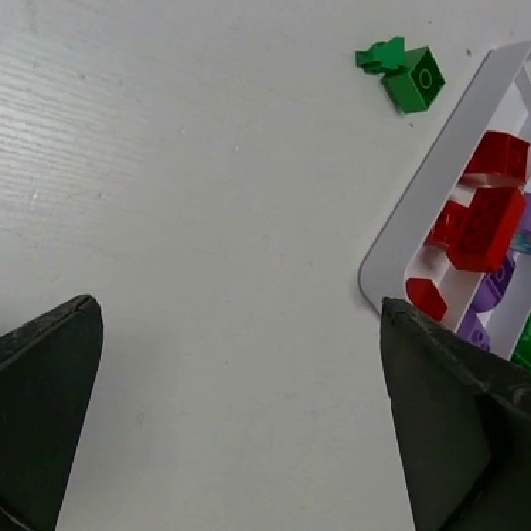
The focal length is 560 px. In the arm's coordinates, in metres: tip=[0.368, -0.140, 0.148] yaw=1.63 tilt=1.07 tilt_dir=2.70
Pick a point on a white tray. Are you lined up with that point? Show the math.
White tray: pixel (434, 184)
Spot straight below the gripper: (53, 281)
Gap right in the picture ≈ 0.256 m
Gap up in the picture ≈ 0.059 m
Picture right, in the arm's axes = (cos(yaw), sin(yaw)) = (cos(1.63), sin(1.63)) = (-0.059, 0.998)
Picture up, in the arm's axes = (-sin(yaw), cos(yaw)) = (-0.998, -0.059)
Move = gap right × picture right + gap up × picture up = 0.256 × (-0.059, 0.998) + 0.059 × (-0.998, -0.059) = (-0.074, 0.252) m
Goal = tip + move = (0.368, -0.140) + (-0.074, 0.252) = (0.294, 0.112) m
Distance to move = √((-0.074)² + 0.252²) = 0.263 m
Lined up (within 0.02 m)? 0.263 ≥ 0.02, so no
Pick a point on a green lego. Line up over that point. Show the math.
Green lego: pixel (412, 87)
Spot straight below the gripper: (53, 281)
Gap right in the picture ≈ 0.228 m
Gap up in the picture ≈ 0.122 m
Picture right, in the arm's axes = (cos(yaw), sin(yaw)) = (cos(1.63), sin(1.63)) = (-0.059, 0.998)
Picture up, in the arm's axes = (-sin(yaw), cos(yaw)) = (-0.998, -0.059)
Move = gap right × picture right + gap up × picture up = 0.228 × (-0.059, 0.998) + 0.122 × (-0.998, -0.059) = (-0.135, 0.220) m
Goal = tip + move = (0.368, -0.140) + (-0.135, 0.220) = (0.233, 0.080) m
Distance to move = √((-0.135)² + 0.220²) = 0.258 m
Already lined up (within 0.02 m)? 0.258 ≥ 0.02, so no
